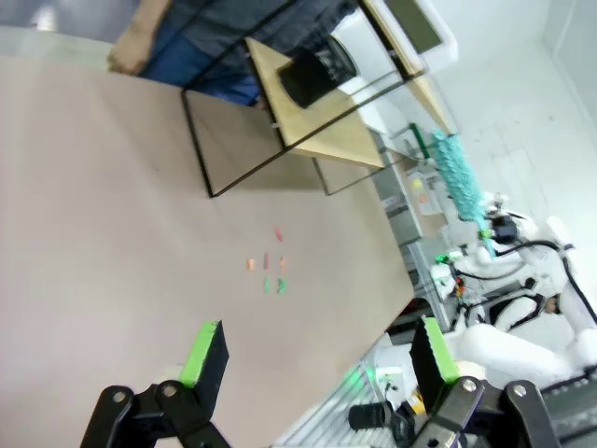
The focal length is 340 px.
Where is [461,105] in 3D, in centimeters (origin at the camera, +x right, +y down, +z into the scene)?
(175.0, -152.0, 329.9)

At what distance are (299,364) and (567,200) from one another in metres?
3.534

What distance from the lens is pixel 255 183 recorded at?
65.3cm

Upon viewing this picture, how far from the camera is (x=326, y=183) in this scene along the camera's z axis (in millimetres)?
932

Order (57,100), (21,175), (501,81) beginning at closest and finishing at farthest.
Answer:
(21,175)
(57,100)
(501,81)

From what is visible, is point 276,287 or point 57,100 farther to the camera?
point 276,287

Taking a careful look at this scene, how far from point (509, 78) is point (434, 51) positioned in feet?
11.985

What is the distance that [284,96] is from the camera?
1.558 feet

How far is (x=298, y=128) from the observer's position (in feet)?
1.549

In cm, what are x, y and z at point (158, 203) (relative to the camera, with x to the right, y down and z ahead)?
(-20.7, -5.4, 44.1)

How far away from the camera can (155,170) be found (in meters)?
0.457

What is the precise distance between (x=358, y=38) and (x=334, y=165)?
2109 mm

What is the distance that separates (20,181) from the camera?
27.7 cm

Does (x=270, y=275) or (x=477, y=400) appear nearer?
(x=477, y=400)

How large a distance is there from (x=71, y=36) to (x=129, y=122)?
1344 millimetres

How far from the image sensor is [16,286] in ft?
0.807

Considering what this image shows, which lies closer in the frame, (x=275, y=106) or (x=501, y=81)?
(x=275, y=106)

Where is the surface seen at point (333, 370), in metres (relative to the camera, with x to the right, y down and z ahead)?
(0.055, 0.251, 0.623)

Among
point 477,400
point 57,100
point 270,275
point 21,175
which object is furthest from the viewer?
point 270,275

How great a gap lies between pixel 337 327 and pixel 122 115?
568 mm

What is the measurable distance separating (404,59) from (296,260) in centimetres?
42.9

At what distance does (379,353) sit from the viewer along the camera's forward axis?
3.629 feet

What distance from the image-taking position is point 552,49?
8.520 ft
